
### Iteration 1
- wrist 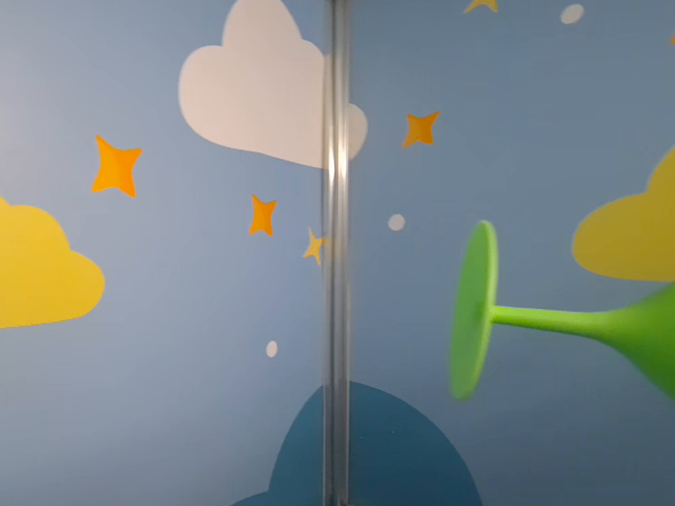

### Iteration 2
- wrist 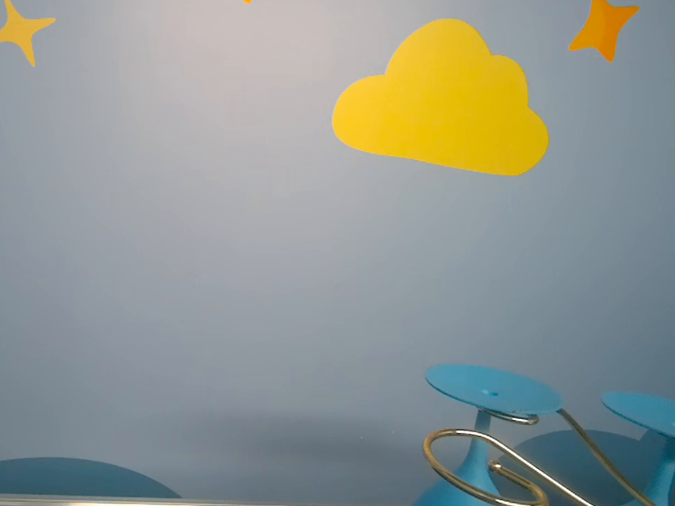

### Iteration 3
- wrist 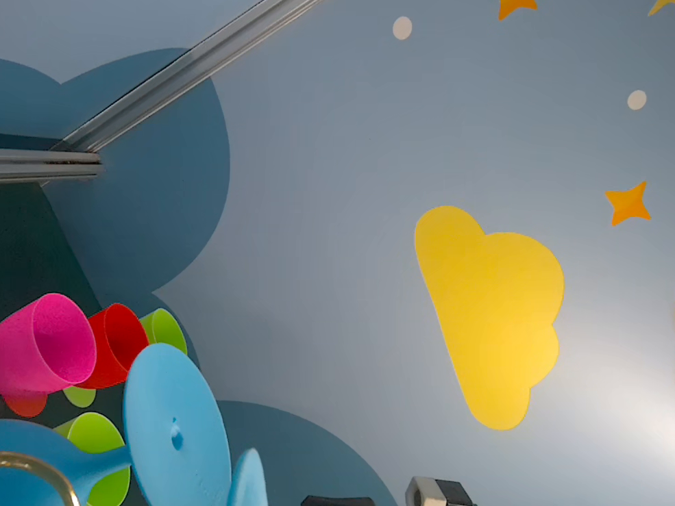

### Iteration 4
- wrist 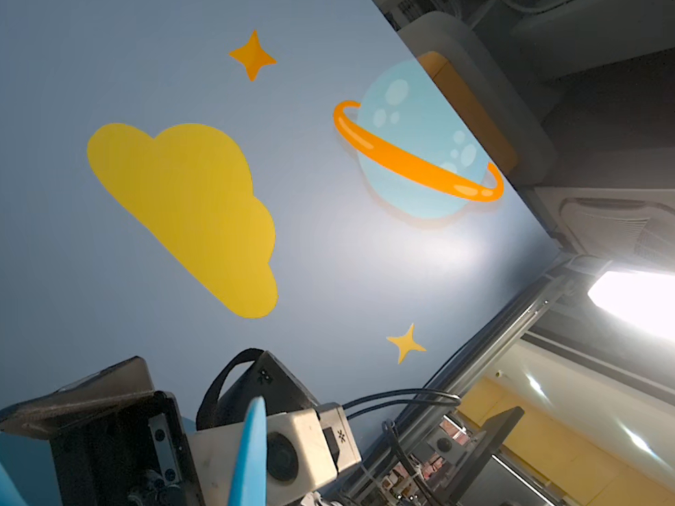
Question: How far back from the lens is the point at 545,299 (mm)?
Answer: approx. 876 millimetres

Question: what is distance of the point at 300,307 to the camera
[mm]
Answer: approx. 753 millimetres

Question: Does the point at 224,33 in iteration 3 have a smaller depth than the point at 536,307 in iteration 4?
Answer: yes

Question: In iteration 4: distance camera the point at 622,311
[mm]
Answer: approx. 737 millimetres

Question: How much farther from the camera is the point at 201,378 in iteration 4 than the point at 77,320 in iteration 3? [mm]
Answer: 307 millimetres

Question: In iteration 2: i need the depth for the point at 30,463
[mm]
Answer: approx. 427 millimetres

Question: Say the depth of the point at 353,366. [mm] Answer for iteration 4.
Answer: approx. 805 millimetres

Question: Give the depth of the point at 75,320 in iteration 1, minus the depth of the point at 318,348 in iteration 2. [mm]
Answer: -120 millimetres

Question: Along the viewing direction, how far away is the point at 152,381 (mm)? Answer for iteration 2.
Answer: approx. 470 millimetres

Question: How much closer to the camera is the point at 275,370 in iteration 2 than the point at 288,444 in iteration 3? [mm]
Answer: 293 millimetres

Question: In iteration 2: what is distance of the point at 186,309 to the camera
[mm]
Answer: approx. 473 millimetres

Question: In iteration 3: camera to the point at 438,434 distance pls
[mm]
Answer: approx. 818 millimetres

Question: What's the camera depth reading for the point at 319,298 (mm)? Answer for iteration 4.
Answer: approx. 762 millimetres

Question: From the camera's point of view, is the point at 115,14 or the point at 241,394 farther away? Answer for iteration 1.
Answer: the point at 241,394

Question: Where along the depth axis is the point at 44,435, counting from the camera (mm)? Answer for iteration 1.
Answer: approx. 390 millimetres

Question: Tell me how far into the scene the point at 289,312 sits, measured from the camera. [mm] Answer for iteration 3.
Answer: approx. 778 millimetres

